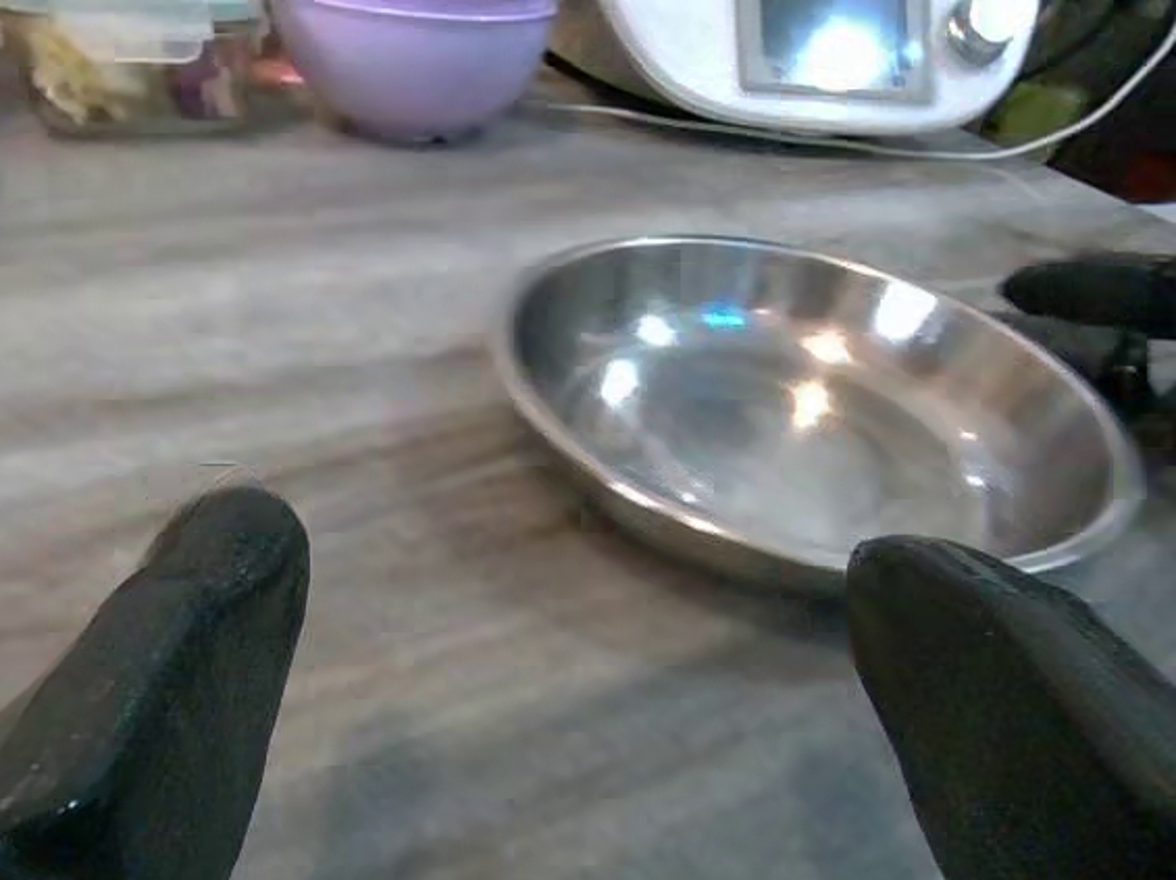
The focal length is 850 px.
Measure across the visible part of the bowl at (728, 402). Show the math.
Real size ≈ 15.0 cm
Edge pixels: (498, 345), (1138, 505)
Size in the image = √((1138 - 498)² + (505 - 345)²) = 660 px
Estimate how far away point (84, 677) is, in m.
0.064
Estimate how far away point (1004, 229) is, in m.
0.409
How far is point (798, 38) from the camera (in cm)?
44.9
